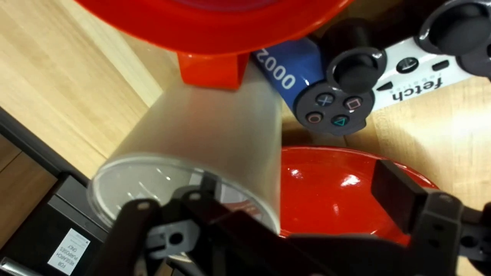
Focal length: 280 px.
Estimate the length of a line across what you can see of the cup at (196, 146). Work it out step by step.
Actual size ~ 8.5 cm
Opposite edges: (119, 145), (280, 148)
Size in pixels = sqrt((280 - 119)**2 + (148 - 145)**2) = 161 px
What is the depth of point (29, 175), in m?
2.184
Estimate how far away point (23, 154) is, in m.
2.161
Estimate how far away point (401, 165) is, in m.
0.224
